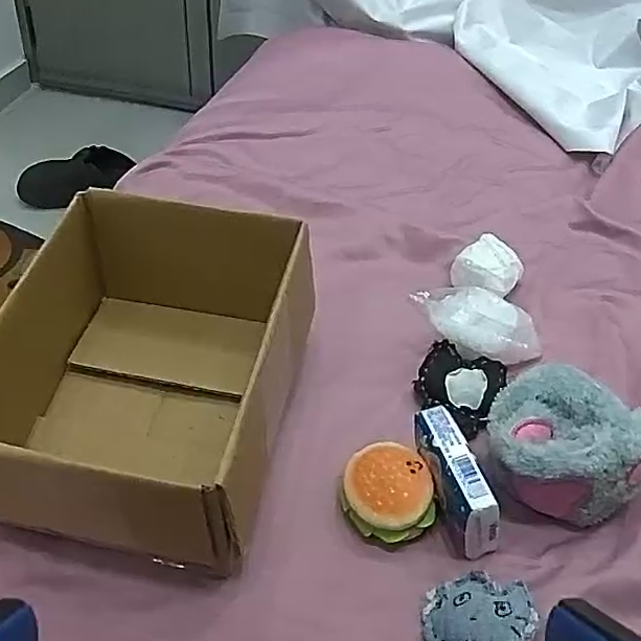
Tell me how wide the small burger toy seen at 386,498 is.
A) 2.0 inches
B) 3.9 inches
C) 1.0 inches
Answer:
A) 2.0 inches
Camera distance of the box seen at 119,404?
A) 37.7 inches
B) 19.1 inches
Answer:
B) 19.1 inches
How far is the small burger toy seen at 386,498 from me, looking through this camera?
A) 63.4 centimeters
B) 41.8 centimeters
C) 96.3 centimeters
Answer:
B) 41.8 centimeters
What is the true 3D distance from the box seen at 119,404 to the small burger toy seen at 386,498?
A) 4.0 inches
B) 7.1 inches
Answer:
B) 7.1 inches
